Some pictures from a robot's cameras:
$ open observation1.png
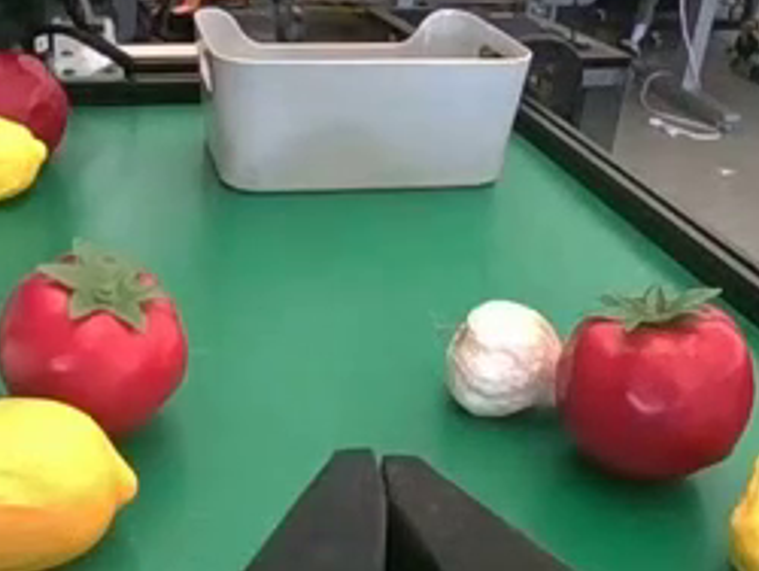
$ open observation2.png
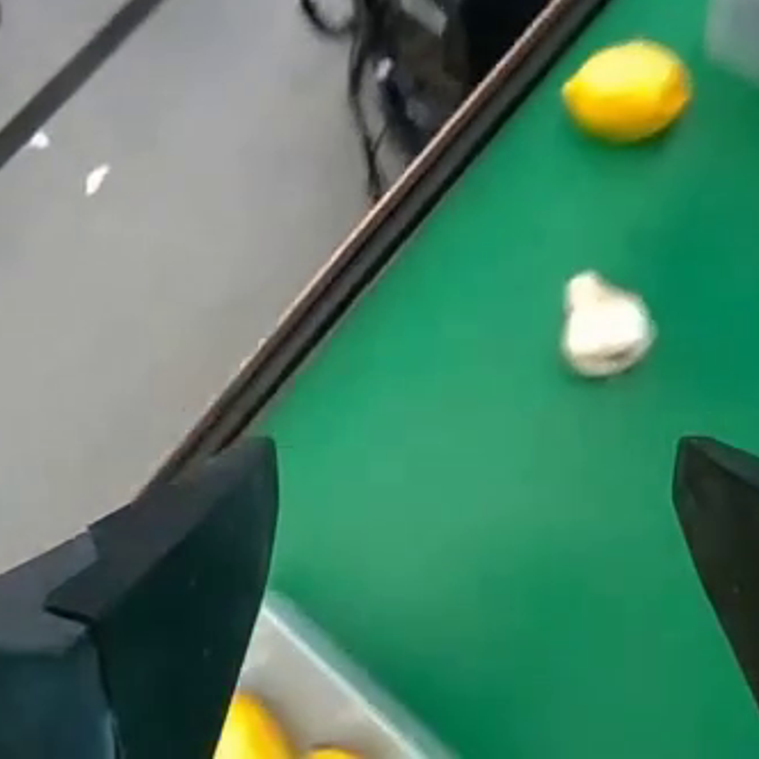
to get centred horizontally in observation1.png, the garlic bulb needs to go left.
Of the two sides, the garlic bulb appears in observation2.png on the right.
